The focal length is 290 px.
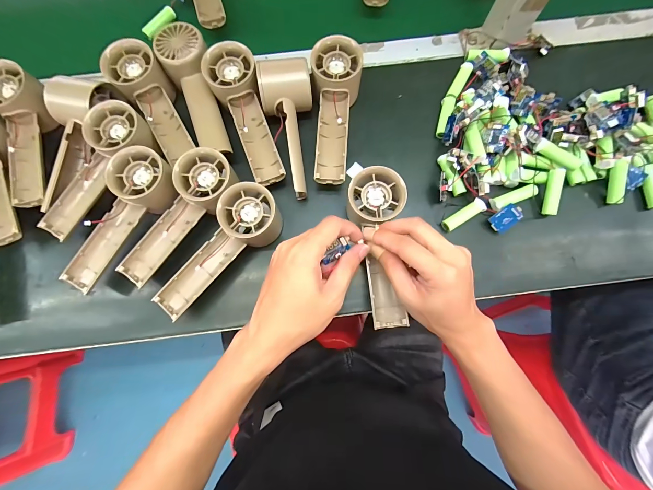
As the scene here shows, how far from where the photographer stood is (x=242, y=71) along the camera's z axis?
0.324 metres

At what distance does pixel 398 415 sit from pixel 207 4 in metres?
0.603

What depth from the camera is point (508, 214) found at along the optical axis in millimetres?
322

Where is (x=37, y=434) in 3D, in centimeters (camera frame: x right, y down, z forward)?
(-86.0, 56.3, 87.5)

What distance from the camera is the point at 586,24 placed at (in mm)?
389

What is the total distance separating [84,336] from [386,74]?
1.550 feet

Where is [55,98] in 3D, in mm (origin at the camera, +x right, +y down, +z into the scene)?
(-298, -161, 323)

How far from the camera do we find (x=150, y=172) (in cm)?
30.6

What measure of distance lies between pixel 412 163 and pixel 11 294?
498 millimetres

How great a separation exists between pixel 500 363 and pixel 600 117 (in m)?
0.277

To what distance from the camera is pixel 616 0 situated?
498 millimetres

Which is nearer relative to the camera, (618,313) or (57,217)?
(57,217)

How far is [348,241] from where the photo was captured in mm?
268

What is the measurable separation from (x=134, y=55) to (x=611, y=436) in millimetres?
857

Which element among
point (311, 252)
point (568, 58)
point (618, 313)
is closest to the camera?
point (311, 252)

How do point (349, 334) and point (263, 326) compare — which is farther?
point (349, 334)

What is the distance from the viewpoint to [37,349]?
324 millimetres

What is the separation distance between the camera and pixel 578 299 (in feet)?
1.767

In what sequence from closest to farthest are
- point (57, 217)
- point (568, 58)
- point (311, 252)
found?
point (311, 252)
point (57, 217)
point (568, 58)

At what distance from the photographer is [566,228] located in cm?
32.8

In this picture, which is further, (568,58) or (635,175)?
(568,58)

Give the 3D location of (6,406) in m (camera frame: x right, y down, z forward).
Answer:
(-1.236, 0.622, 1.136)

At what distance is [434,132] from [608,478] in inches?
29.28
